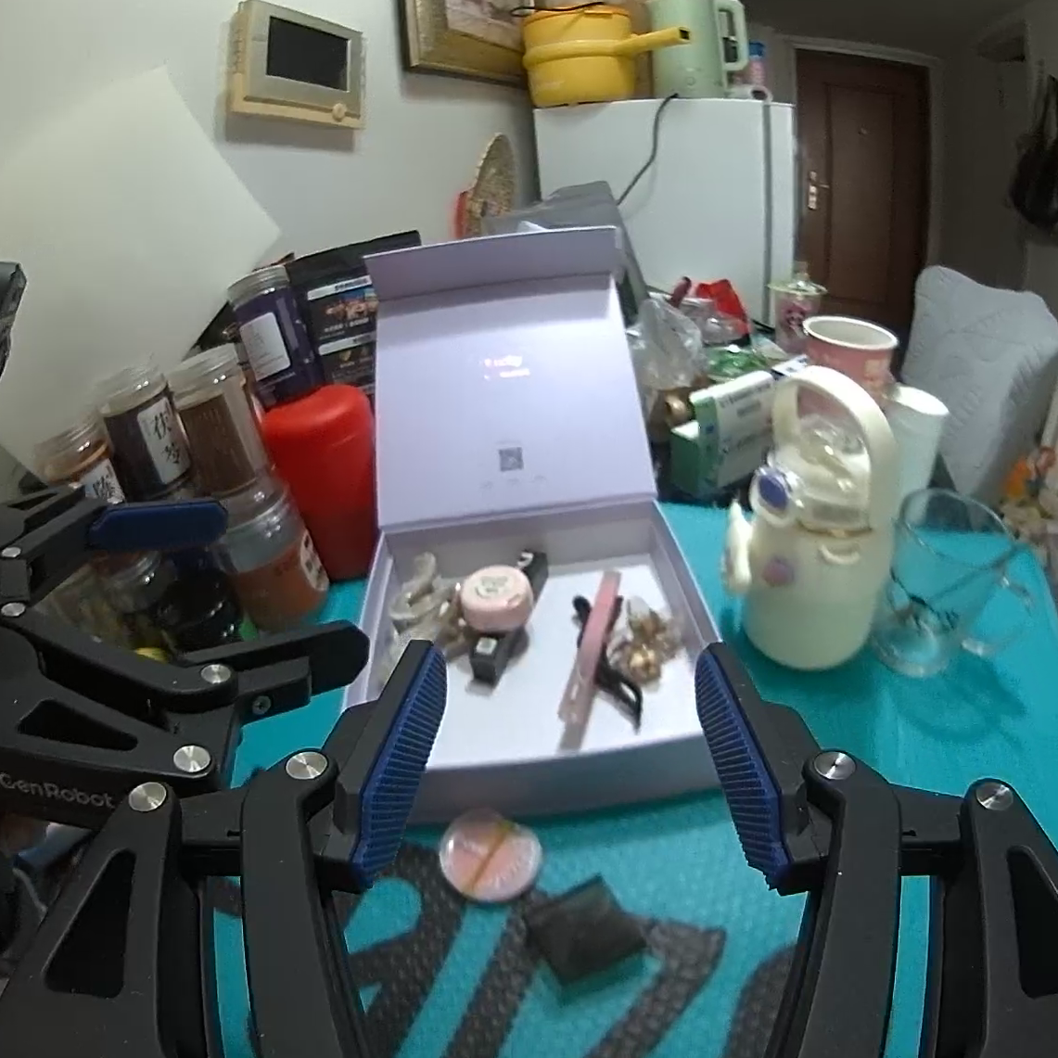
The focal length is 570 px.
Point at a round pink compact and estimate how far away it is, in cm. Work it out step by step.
Location: (497, 598)
Opposite edges: (460, 599), (533, 599)
Apparent size = 533 - 460 = 73 px
True size ≈ 4.9 cm
Distance from the camera = focal length * true size / apparent size = 570 * 4.9 / 73 = 38.3 cm
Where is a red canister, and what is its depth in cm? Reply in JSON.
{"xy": [322, 435], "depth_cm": 41.4}
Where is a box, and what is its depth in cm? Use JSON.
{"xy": [502, 351], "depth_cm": 48.0}
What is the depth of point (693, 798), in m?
0.29
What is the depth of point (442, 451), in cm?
45.4
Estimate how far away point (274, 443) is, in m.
0.41
